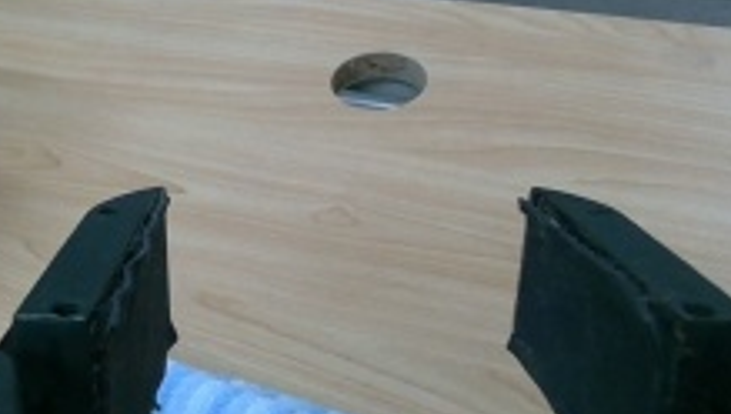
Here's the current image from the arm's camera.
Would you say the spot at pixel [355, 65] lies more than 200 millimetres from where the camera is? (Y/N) Y
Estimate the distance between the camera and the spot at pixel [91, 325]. about 68 millimetres
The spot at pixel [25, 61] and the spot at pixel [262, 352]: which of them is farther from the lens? the spot at pixel [25, 61]
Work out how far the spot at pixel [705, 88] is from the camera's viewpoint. about 363 millimetres
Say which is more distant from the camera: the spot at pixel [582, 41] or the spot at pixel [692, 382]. the spot at pixel [582, 41]
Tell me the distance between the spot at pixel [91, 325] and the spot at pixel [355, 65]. about 336 millimetres
